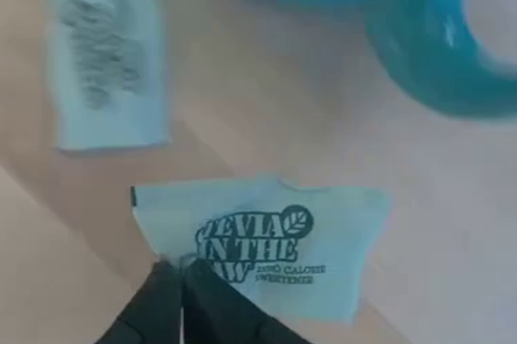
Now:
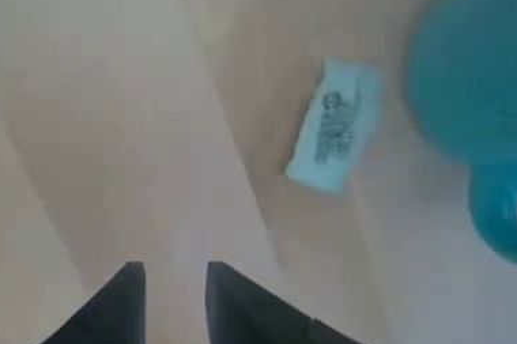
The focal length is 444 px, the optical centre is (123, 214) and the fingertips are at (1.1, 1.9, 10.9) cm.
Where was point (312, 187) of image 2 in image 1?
[117, 149]
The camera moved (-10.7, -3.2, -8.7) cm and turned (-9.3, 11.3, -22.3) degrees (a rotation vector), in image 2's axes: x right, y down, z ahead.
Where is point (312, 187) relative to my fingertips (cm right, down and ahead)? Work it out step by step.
In image 1: (117, 149)
Lens distortion: small
Corrected for the turn = (117, 149) rotated by (9.3, -11.3, 22.3) degrees = (70, 58)
Shift in x = 70 - 312 = -242 px
Pixels from centre = 70 - 123 = -53 px
Depth = (focal length × move right - pixels from centre × move ahead) / shift = (444 × (-10.7) - (-53) × (-8.7)) / (-242) = (-4750.8 - 461.1) / (-242) = -5211.9 / (-242) = 21.5 cm
Right of the camera = (x - centre x) × depth / focal length = (312 - 123) × 21.5 / 444 = 9.2 cm
Down from the camera = (y - centre y) × depth / focal length = (187 - 214) × 21.5 / 444 = -1.3 cm
From the fingertips = (right, down, depth) - fingertips = (9.2, -1.3, 21.5) - (1.1, 1.9, 10.9) = (8.1, -3.2, 10.6) cm
If I closed now, would that point be between the fingertips? no
